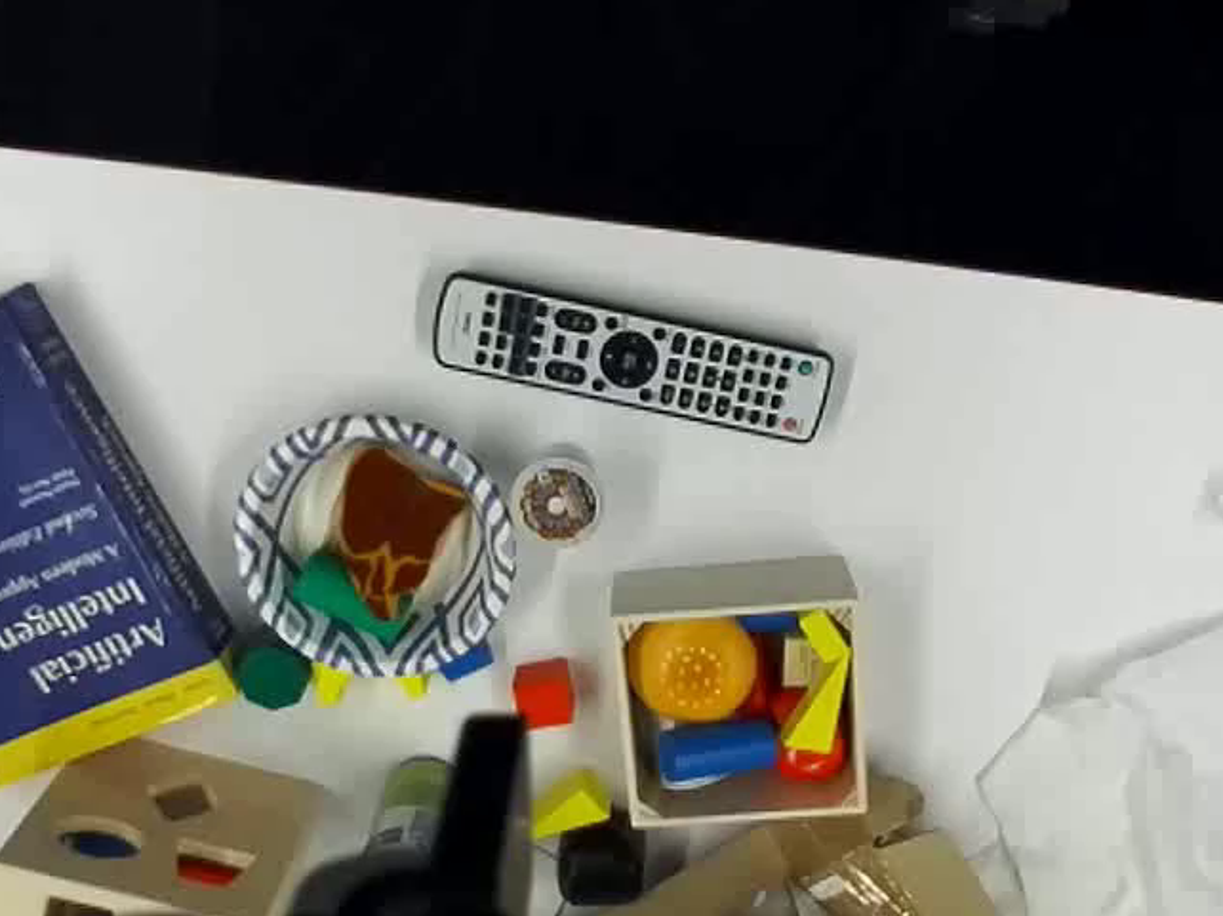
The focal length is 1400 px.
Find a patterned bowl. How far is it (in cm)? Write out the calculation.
Location: (273, 488)
Endpoints: (234, 531), (514, 560)
Apparent size = √((514 − 234)² + (560 − 531)²) = 281 px
Actual size ≈ 15.3 cm
Depth = focal length × actual size ÷ apparent size = 1400 × 15.3 ÷ 281 = 76.2 cm
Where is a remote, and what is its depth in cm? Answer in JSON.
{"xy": [629, 358], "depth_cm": 73.7}
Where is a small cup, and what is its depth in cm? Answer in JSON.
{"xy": [559, 499], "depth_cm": 74.2}
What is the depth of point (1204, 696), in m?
0.83
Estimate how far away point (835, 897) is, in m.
0.86
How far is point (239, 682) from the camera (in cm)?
78.4
